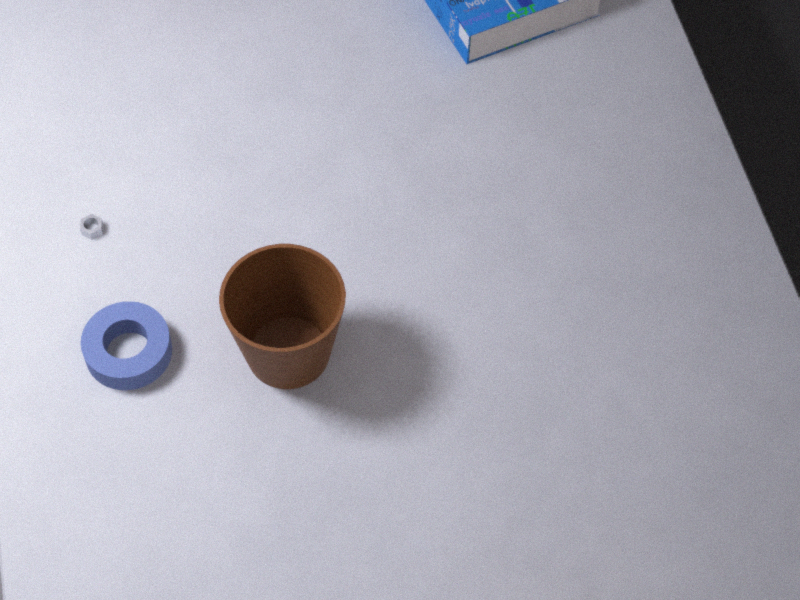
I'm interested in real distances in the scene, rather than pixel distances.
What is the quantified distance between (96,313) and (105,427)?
0.085m

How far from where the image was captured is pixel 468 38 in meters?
1.163

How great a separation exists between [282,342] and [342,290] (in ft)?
0.285

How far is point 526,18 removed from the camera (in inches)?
46.45

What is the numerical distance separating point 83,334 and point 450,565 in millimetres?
309

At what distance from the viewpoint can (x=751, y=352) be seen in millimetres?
1053

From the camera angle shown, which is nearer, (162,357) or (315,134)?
(162,357)

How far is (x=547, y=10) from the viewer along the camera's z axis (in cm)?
118.4

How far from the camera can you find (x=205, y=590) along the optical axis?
95.3 centimetres

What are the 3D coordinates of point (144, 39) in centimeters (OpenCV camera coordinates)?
(-21.2, -21.6, 119.9)

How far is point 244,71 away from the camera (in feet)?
3.881

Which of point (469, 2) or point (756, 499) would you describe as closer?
point (756, 499)

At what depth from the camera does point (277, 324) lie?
1.055 m

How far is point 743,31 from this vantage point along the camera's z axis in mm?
1407

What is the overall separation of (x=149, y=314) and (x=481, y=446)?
0.257 meters

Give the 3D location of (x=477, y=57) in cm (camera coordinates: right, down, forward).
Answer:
(6.4, -20.0, 119.2)

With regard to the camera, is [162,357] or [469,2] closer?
[162,357]
